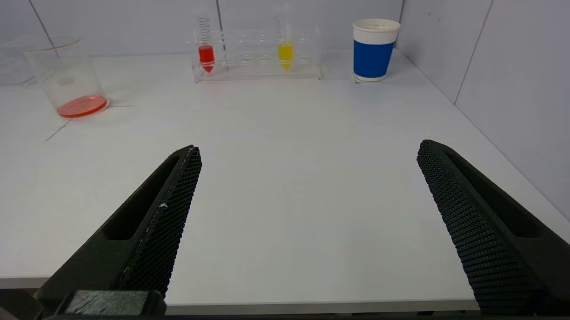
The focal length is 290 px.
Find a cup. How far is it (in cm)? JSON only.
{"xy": [375, 30], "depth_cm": 45.9}
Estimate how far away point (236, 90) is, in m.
0.508
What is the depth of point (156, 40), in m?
0.665
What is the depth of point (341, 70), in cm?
56.9
